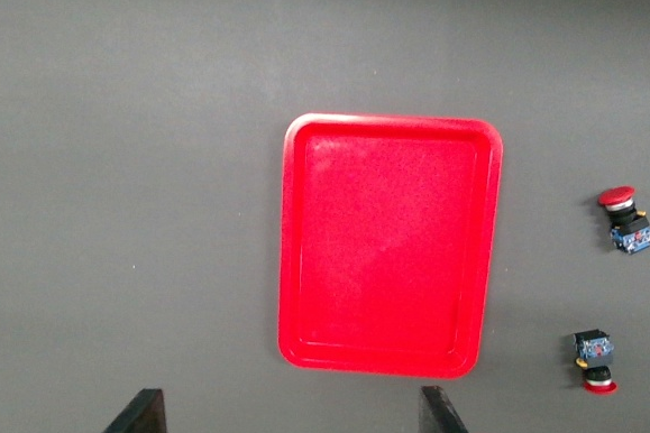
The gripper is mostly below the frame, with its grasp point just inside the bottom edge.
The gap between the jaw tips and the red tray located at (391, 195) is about 43.5cm.
